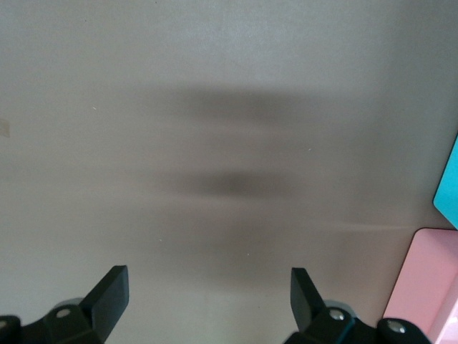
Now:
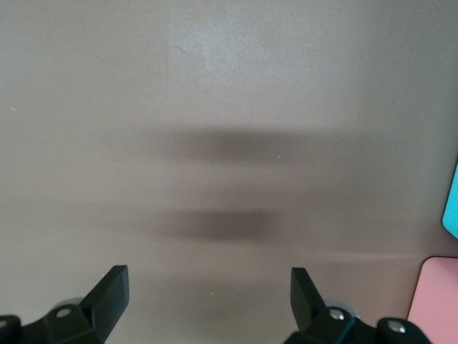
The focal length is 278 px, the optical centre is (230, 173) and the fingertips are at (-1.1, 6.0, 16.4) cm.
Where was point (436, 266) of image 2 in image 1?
[426, 237]
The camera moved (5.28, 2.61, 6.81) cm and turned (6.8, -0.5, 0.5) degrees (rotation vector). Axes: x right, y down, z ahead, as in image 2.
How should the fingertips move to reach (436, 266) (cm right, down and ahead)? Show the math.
In image 1: (426, 237)
Lens distortion: small
Without the rotation = (426, 237) rotated by (-6.8, 0.5, -0.5) degrees = (437, 272)
Disparity in y = 272 - 266 = 6 px, too small to triangulate
Estimated depth: about 27.4 cm
Right of the camera: about 20.5 cm
Down from the camera: about 9.4 cm
Offset = (right, down, depth) - fingertips = (20.5, 9.4, 27.4) - (-1.1, 6.0, 16.4) = (21.6, 3.4, 11.0) cm
Would the fingertips close on that exact spot? no
